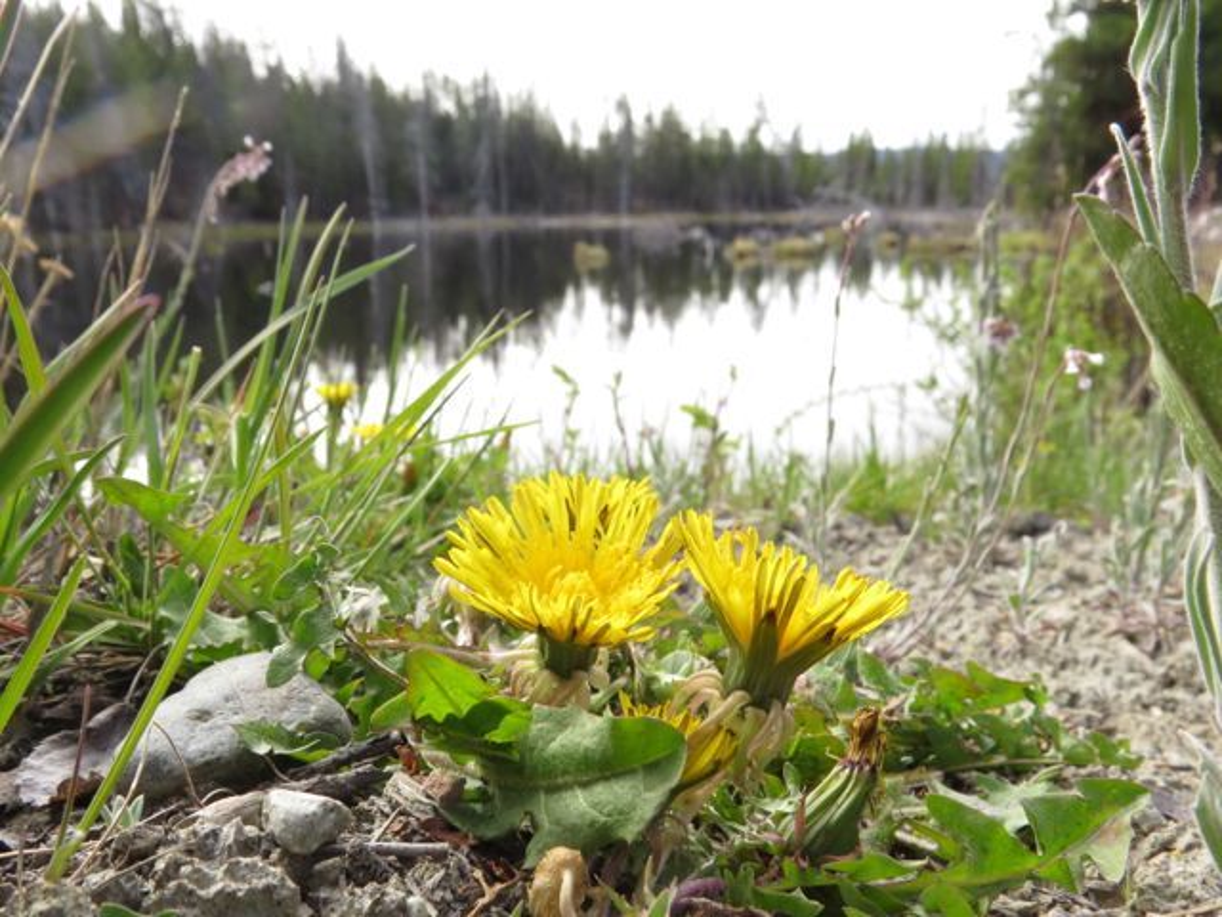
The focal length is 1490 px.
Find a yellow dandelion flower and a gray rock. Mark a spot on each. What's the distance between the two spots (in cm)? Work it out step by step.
Yellow dandelion flower: at (566, 564), depth ≈ 26.7 cm
Gray rock: at (216, 721), depth ≈ 29.0 cm
Gap across the image ≈ 7.6 cm
Depth gap = 29.0 − 26.7 = 2.3 cm
Straight-line distance = √(gap across the image² + depth gap²) = √(7.6² + 2.3²) = 7.9 cm
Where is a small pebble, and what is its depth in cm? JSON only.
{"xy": [304, 820], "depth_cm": 25.8}
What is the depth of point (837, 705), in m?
0.334
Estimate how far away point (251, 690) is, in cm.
29.9
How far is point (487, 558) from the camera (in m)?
0.258
